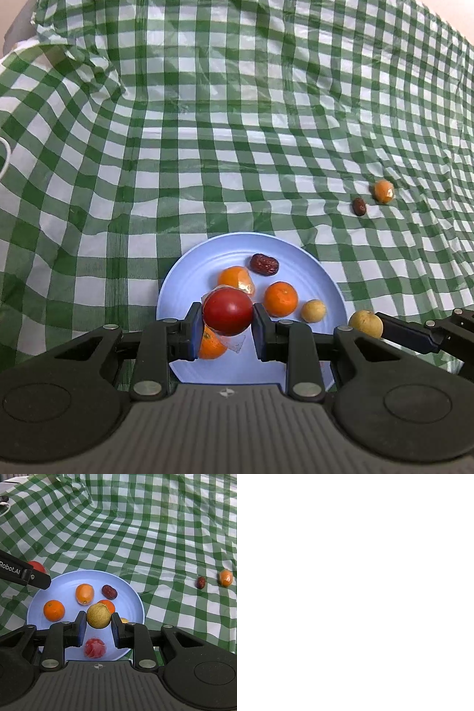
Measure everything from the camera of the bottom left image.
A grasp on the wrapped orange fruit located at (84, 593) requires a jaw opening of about 35mm.
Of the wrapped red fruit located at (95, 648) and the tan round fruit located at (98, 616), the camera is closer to the tan round fruit.
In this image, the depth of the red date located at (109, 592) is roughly 309mm.
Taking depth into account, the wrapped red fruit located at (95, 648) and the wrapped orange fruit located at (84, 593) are 104mm apart.
